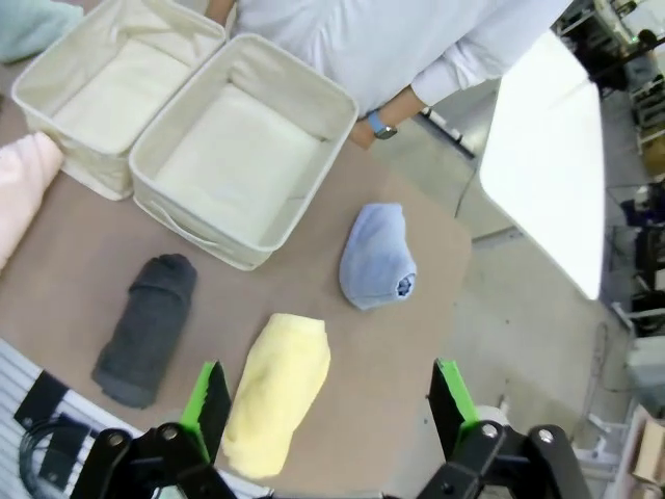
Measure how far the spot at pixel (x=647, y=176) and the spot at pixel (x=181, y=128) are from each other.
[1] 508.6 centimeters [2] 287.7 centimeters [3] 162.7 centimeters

1

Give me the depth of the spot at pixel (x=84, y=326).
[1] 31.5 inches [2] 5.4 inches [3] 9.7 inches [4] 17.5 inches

4

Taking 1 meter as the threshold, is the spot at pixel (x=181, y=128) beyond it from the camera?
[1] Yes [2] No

2

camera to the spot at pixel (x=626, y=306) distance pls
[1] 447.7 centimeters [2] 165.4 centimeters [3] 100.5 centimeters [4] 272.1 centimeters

4

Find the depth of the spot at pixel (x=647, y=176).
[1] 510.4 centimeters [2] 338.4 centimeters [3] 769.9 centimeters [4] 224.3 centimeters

2

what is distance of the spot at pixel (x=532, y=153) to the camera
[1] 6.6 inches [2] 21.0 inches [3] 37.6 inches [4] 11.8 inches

3

